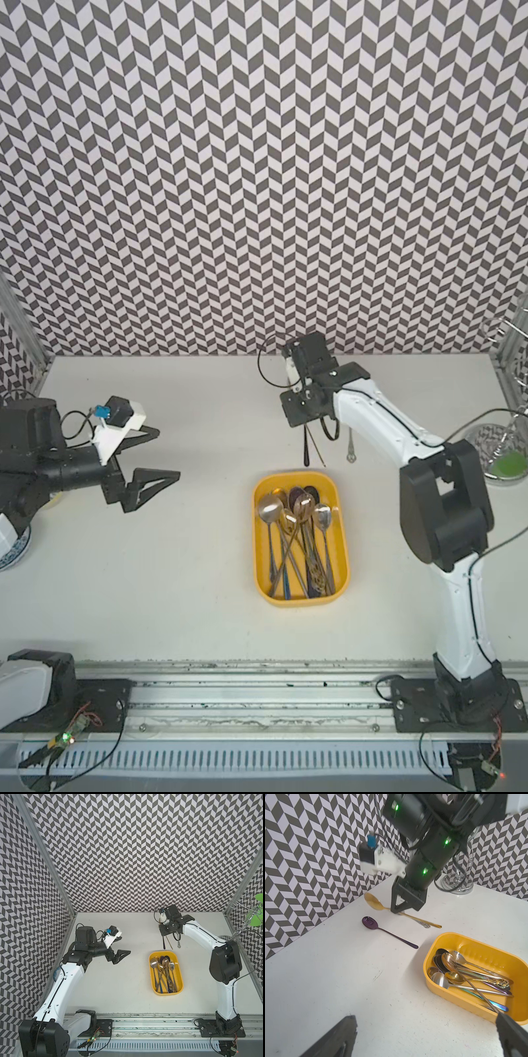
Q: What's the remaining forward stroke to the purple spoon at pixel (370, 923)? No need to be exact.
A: Depth-wise, along the approach, the purple spoon at pixel (370, 923) lies in front of the fingers by 39 centimetres.
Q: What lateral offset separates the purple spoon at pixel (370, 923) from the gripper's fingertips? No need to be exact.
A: In the left-right direction, the purple spoon at pixel (370, 923) is displaced from the claw by 15 centimetres to the left.
